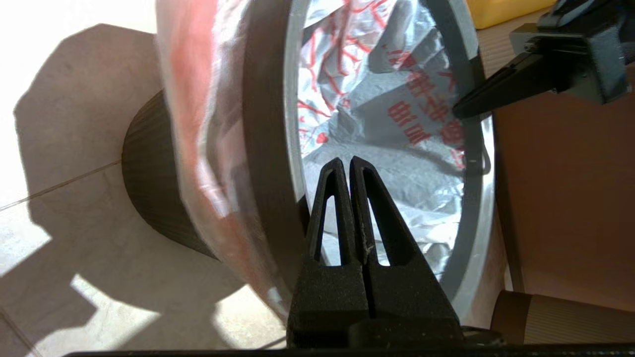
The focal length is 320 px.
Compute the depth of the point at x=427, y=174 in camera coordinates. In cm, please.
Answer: 26.3 centimetres
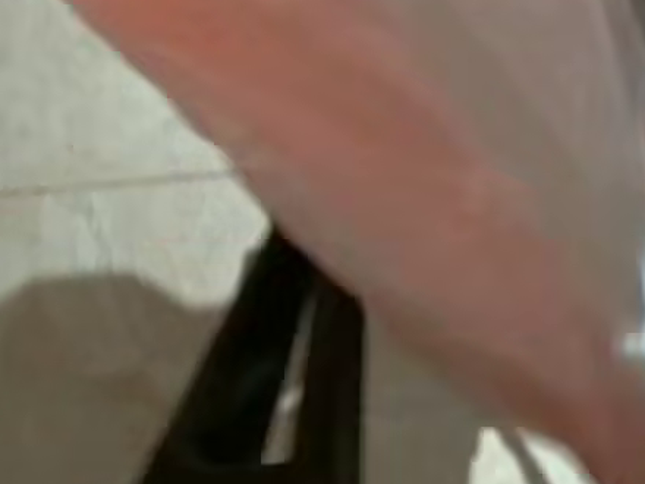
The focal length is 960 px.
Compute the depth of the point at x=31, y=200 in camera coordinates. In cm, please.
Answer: 40.3 centimetres
